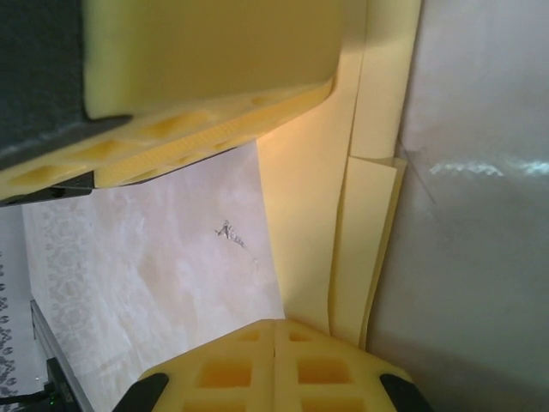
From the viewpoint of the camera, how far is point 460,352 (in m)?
0.062

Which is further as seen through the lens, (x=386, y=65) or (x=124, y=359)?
(x=124, y=359)

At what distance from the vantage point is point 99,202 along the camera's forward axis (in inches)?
8.73

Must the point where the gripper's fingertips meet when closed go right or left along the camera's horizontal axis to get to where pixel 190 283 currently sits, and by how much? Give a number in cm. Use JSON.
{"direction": "left", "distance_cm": 3.5}

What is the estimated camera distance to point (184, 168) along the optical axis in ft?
0.433

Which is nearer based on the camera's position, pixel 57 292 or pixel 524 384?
pixel 524 384

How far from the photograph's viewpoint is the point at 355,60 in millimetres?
68

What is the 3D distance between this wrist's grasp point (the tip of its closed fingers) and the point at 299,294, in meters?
0.016

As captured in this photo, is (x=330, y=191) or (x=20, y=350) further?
(x=20, y=350)

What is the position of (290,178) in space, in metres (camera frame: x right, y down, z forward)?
(0.004, -0.008, 0.085)

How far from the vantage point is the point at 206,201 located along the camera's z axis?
0.404ft

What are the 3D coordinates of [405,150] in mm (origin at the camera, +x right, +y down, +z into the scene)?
(26, -12, 66)

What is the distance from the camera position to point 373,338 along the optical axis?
0.248 ft

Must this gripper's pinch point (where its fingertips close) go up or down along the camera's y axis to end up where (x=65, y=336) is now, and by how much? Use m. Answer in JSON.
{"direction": "down", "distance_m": 0.104}

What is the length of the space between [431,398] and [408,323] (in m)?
0.015

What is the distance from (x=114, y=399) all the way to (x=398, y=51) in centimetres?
28.3

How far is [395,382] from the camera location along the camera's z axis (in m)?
0.060

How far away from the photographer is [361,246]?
0.072 metres

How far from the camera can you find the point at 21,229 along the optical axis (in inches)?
22.20

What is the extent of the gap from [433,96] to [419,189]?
0.017 m

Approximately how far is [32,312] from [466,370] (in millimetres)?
718

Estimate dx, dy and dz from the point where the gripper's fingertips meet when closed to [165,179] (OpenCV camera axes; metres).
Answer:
(-0.048, -0.048, 0.053)

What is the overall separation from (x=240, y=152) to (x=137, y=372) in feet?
0.538

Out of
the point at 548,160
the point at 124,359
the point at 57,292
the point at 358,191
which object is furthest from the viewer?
the point at 57,292

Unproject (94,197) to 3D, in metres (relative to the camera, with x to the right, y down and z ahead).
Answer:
(-0.123, -0.008, 0.229)

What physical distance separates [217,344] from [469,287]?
53 millimetres

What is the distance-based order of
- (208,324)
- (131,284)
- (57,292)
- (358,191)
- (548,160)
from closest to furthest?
(548,160), (358,191), (208,324), (131,284), (57,292)
